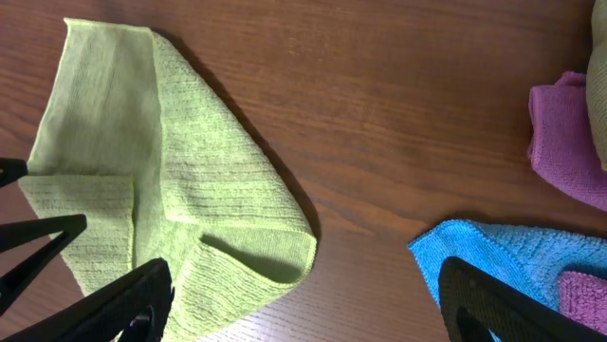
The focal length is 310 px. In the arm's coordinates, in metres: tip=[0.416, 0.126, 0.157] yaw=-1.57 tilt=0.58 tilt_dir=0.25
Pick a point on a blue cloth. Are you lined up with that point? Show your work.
Blue cloth: at (524, 255)
Spot straight below the gripper: (334, 237)
Error right in the image: about 0.131 m
Error up in the image: about -0.007 m
Image right, in the arm's axes = (cos(yaw), sin(yaw)) = (cos(-1.57), sin(-1.57)) = (0.001, -1.000)
Image up, in the arm's axes = (-sin(yaw), cos(yaw)) = (1.000, 0.001)
Move = error right * image right + error up * image up = 0.131 * (0.001, -1.000) + (-0.007) * (1.000, 0.001) = (-0.007, -0.131) m
Target = tip + move = (0.416, 0.126) + (-0.007, -0.131) = (0.409, -0.005) m
Length of the move = sqrt((-0.007)^2 + (-0.131)^2) = 0.131 m
Lined up (within 0.02 m)? 0.131 >= 0.02, so no
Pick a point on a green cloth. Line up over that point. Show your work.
Green cloth: at (148, 161)
Spot straight below the gripper: (334, 237)
Error right in the image: about -0.175 m
Error up in the image: about 0.067 m
Image right, in the arm's axes = (cos(yaw), sin(yaw)) = (cos(-1.57), sin(-1.57)) = (0.001, -1.000)
Image up, in the arm's axes = (-sin(yaw), cos(yaw)) = (1.000, 0.001)
Move = error right * image right + error up * image up = -0.175 * (0.001, -1.000) + 0.067 * (1.000, 0.001) = (0.067, 0.175) m
Target = tip + move = (0.416, 0.126) + (0.067, 0.175) = (0.483, 0.301) m
Length of the move = sqrt(0.067^2 + 0.175^2) = 0.187 m
Lined up before the move (within 0.02 m)? 0.187 >= 0.02, so no
